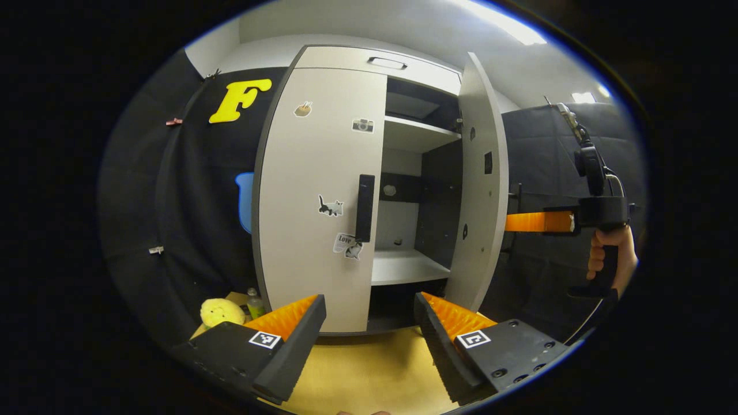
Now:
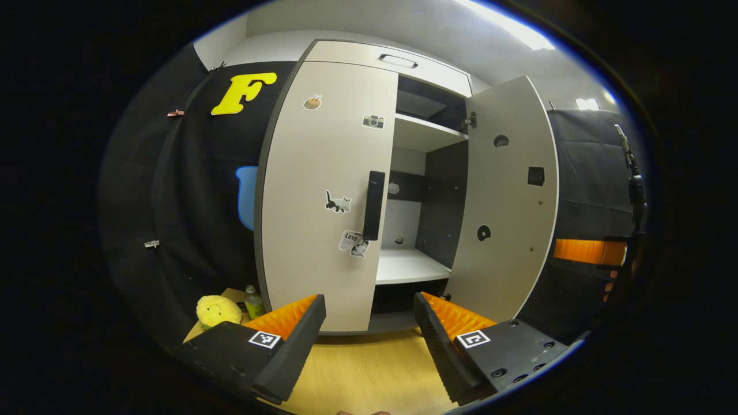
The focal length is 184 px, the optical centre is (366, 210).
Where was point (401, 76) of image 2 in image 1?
[391, 78]
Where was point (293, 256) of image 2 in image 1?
[290, 259]
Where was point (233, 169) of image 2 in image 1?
[233, 175]
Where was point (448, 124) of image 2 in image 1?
[441, 123]
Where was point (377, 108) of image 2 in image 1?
[367, 112]
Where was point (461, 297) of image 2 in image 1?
[458, 296]
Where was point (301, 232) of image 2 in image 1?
[296, 235]
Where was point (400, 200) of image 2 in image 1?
[397, 202]
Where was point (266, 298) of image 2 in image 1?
[266, 299]
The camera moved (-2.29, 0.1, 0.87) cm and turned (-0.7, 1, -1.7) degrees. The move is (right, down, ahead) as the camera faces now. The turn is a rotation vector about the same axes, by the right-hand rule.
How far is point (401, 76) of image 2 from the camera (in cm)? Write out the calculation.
In image 1: (391, 78)
Lens distortion: too large to triangulate
Depth by eye ≈ 38.7 cm
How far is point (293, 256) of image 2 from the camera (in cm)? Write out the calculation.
In image 1: (290, 259)
Lens distortion: too large to triangulate
Depth by eye ≈ 36.5 cm
